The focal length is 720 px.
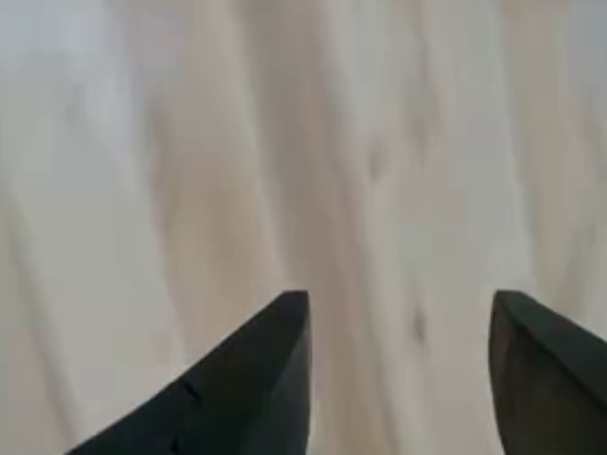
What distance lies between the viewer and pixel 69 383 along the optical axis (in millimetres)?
244

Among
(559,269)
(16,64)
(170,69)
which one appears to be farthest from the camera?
(559,269)

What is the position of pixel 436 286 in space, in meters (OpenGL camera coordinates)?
(0.060, -0.026, -0.318)

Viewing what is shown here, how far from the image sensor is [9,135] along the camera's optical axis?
22.7 centimetres

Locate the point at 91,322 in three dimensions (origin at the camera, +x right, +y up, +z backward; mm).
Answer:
(-71, -32, -245)

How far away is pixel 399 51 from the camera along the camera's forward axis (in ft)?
0.968

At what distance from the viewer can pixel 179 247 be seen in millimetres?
258

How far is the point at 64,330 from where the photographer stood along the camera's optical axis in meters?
0.242

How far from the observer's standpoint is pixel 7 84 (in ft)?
0.737

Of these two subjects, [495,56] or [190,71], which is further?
[495,56]

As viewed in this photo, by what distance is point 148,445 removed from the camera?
63 millimetres

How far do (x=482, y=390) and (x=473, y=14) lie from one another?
0.574 ft

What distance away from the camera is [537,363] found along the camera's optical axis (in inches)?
3.27

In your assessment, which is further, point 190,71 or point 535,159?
point 535,159

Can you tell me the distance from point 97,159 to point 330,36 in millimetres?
103

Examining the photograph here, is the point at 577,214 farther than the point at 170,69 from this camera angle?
Yes

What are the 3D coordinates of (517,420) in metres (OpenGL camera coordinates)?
(0.027, -0.024, -0.090)

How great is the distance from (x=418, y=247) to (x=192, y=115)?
0.116 m

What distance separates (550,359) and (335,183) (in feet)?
0.691

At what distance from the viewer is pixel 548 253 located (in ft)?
1.152

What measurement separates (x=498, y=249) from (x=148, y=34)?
187mm

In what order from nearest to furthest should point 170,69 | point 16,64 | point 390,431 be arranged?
point 16,64, point 170,69, point 390,431

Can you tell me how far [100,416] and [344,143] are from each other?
0.136 metres
